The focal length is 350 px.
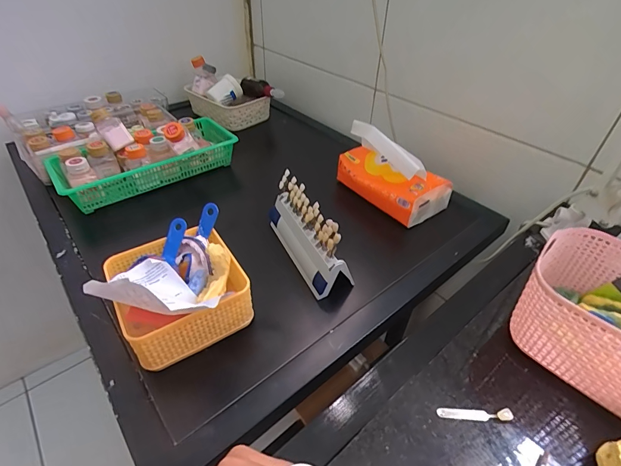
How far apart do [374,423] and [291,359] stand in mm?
137

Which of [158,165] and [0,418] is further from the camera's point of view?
[0,418]

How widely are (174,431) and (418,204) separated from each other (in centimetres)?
43.3

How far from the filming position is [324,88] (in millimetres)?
1201

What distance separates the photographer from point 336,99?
1226mm

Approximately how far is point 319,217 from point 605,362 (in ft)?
1.010

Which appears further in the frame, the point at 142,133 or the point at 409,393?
the point at 142,133

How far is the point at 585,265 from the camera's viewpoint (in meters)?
0.346

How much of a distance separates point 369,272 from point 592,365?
318 millimetres

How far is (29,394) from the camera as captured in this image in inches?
45.12

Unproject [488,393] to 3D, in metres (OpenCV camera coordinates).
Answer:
(0.150, 0.134, 0.294)

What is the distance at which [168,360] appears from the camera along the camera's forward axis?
375 mm

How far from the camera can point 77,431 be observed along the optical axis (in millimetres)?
1162

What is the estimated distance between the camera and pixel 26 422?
3.690ft

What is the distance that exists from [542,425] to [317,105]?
1126 mm

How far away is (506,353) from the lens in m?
0.323

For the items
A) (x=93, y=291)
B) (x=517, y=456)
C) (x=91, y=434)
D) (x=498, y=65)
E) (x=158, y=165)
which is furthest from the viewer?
(x=91, y=434)

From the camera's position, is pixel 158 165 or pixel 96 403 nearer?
pixel 158 165

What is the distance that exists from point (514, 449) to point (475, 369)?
0.209 ft

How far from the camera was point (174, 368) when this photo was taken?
383 millimetres

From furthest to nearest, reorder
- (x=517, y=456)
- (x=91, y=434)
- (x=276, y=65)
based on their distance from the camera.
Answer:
(x=91, y=434), (x=276, y=65), (x=517, y=456)

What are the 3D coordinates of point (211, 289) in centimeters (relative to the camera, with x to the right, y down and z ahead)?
(-11.1, 6.3, 39.4)

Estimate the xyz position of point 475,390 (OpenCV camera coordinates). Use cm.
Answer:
(13.9, 13.2, 29.6)
